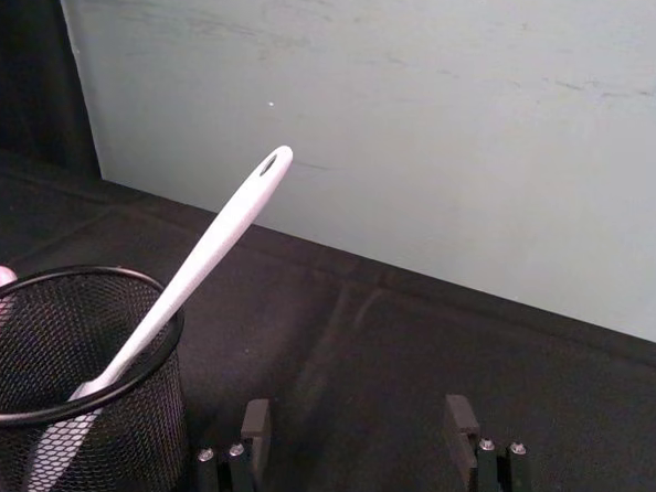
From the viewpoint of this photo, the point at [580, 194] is 609 millimetres away.
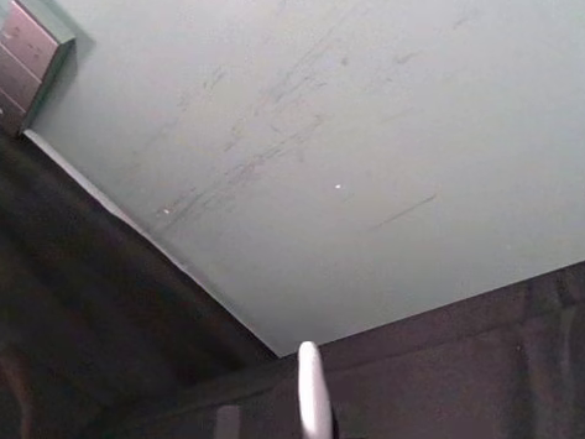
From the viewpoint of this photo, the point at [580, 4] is 532 millimetres away.
